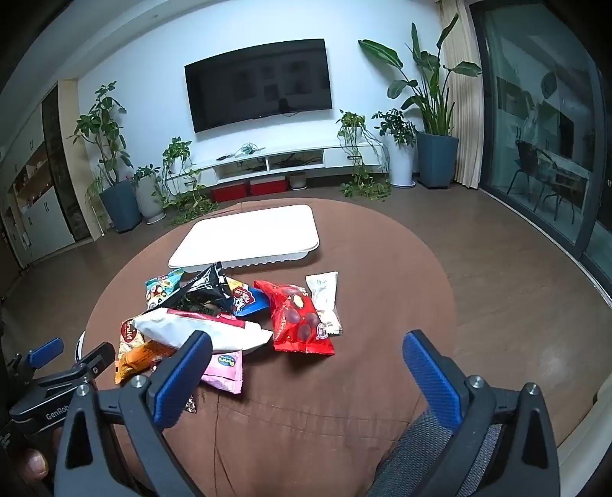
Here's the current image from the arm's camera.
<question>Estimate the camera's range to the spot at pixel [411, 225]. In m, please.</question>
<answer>~1.42 metres</answer>
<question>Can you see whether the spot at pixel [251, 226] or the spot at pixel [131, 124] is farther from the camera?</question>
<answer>The spot at pixel [131, 124]</answer>
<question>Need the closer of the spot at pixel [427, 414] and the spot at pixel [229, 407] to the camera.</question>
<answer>The spot at pixel [427, 414]</answer>
